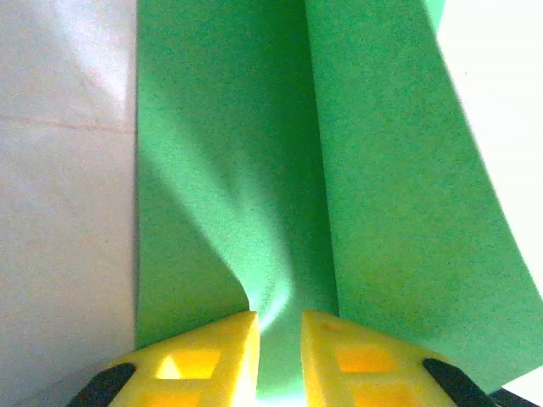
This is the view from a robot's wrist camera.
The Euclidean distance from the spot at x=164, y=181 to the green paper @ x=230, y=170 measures 0.6 inches.
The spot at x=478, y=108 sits 6.1 inches from the camera.
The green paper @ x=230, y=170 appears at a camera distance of 2.9 inches.
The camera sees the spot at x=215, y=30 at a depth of 2.5 inches.
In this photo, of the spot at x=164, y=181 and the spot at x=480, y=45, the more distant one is the spot at x=480, y=45.
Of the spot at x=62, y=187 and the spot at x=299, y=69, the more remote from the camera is the spot at x=299, y=69.
